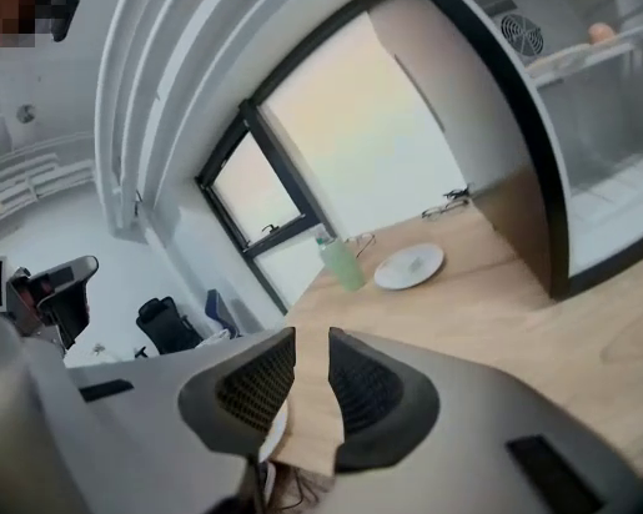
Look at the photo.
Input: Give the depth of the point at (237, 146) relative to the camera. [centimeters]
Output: Around 114.6 centimeters.
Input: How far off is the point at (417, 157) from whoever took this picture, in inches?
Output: Around 30.8 inches.
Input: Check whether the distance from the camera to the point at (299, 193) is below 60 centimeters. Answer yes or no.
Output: No.
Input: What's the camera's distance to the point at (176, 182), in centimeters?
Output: Around 131.1 centimeters.
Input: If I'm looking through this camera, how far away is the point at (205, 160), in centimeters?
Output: Around 129.2 centimeters.
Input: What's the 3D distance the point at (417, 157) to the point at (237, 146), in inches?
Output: Around 46.3 inches.
